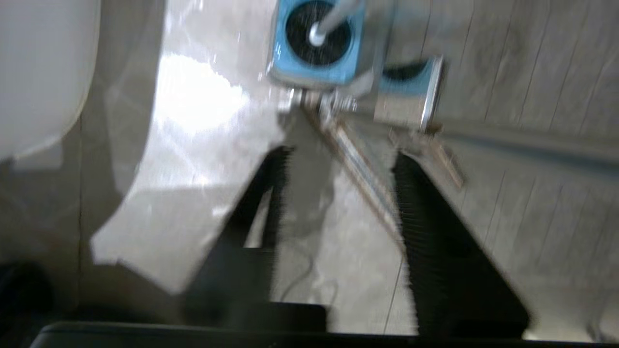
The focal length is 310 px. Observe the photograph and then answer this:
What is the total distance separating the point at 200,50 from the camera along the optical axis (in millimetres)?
488

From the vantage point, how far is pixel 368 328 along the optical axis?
0.650 meters

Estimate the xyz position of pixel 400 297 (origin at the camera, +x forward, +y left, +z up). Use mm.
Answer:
(659, -188, -259)

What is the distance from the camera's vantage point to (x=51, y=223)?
485 mm

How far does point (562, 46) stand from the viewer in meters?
0.624

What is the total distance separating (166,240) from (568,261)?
0.887 m

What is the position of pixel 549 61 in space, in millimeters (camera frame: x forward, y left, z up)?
(625, -482, 231)

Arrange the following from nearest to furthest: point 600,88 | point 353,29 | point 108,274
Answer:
point 353,29 < point 108,274 < point 600,88

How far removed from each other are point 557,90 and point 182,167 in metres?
0.758

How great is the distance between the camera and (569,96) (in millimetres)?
653

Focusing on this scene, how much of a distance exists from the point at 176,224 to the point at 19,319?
0.236 meters

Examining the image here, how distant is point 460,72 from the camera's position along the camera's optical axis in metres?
0.589

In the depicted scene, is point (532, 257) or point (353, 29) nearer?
point (353, 29)

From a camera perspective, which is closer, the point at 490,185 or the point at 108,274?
the point at 108,274

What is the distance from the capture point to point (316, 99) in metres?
0.546

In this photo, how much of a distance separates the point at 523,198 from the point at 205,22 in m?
0.725

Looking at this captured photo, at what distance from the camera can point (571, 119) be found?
0.667m

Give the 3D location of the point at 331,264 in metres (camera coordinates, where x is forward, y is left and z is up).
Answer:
(0.614, -0.039, -0.175)

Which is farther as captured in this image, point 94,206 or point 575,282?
point 575,282

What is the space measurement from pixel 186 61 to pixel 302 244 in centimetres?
37.5

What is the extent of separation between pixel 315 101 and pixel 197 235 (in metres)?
0.310

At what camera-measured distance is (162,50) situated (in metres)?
0.476

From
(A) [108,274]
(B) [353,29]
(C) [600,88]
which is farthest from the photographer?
(C) [600,88]
